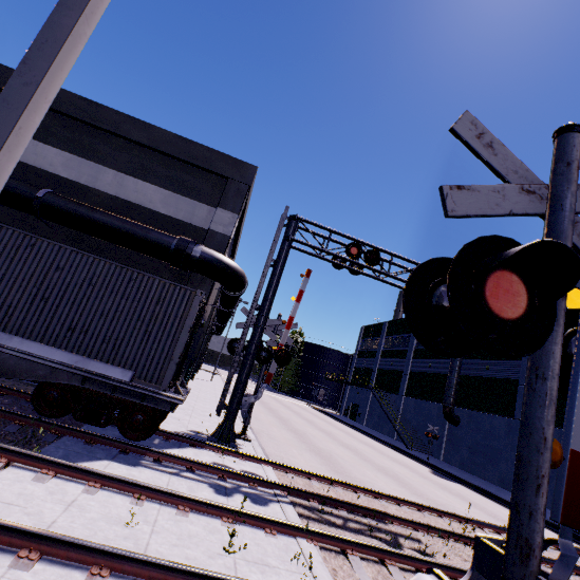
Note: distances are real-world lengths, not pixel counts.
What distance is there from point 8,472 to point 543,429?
276 inches

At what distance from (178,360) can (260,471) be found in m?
4.11

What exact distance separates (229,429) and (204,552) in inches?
270

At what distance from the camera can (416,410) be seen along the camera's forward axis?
36778 mm

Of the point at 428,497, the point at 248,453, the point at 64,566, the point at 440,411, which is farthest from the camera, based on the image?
the point at 440,411

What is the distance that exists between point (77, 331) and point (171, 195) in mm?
7723

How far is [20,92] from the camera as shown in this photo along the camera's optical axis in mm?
2153

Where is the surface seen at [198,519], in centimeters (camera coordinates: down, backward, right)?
(389, -568, -157)

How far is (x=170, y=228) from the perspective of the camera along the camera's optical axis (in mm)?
13708

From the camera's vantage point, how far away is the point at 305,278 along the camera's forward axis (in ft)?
49.6

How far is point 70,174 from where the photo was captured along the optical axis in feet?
43.3

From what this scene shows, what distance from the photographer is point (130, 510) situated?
4.89 metres

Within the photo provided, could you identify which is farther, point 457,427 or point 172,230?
point 457,427

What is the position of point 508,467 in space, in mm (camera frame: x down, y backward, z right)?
(12654, -24501, 15529)

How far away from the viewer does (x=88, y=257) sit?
8377mm

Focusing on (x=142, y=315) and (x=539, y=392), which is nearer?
(x=539, y=392)

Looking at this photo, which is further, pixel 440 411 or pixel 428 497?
pixel 440 411

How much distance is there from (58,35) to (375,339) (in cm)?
5277

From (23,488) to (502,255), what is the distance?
6695 millimetres

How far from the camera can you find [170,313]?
8.56 m

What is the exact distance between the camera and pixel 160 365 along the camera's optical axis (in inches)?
326

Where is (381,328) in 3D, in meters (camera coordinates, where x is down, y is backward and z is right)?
(5.75, -51.24, 13.73)

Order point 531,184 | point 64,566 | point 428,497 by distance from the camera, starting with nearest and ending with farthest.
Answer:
point 531,184, point 64,566, point 428,497
